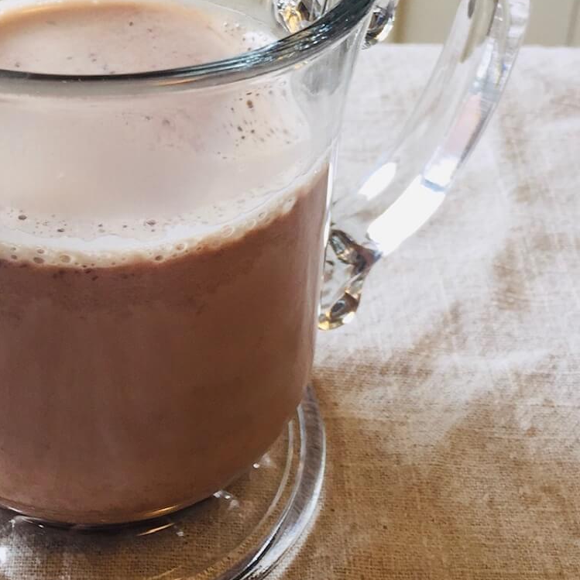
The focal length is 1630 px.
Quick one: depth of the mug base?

approx. 11.2 inches

